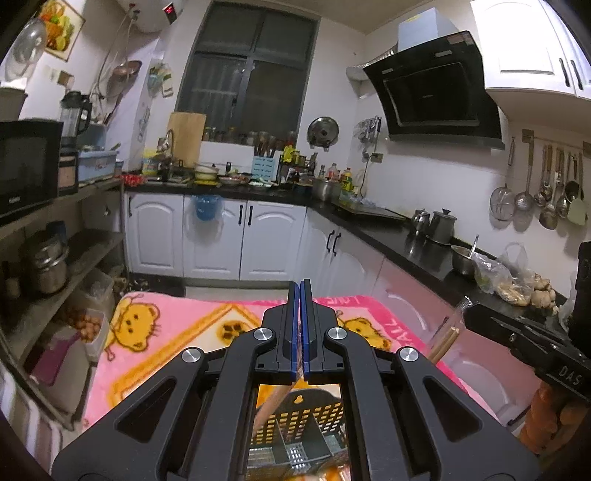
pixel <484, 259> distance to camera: 51 cm
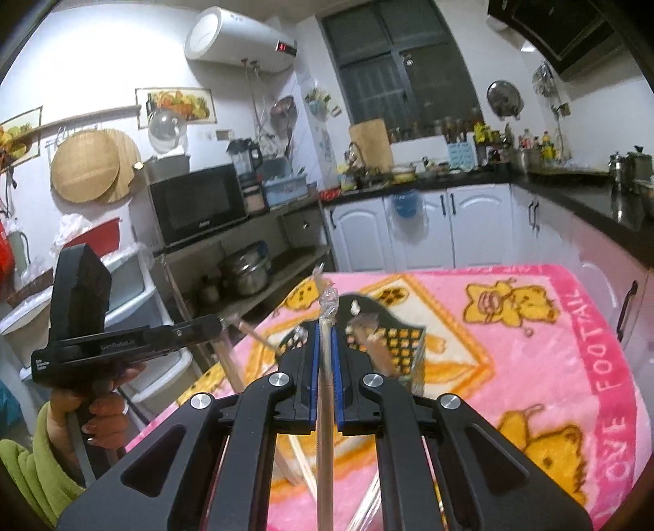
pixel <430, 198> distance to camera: 138 cm
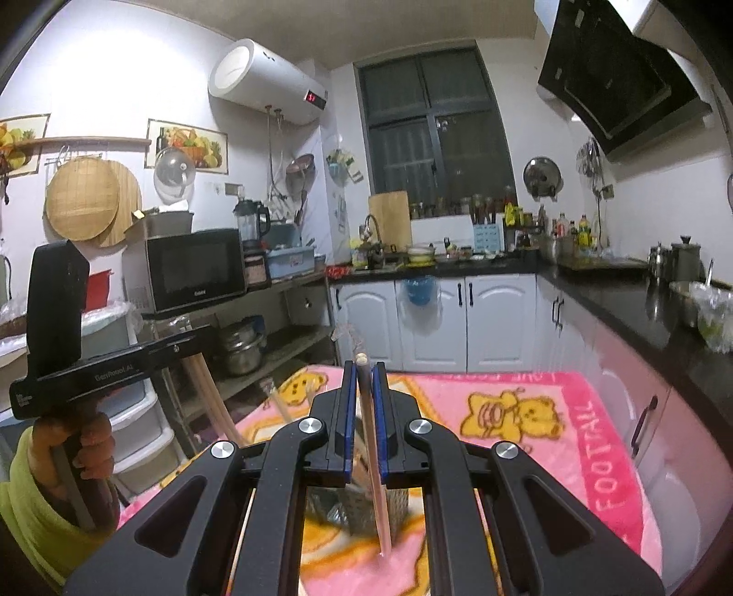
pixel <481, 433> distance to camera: 45 cm
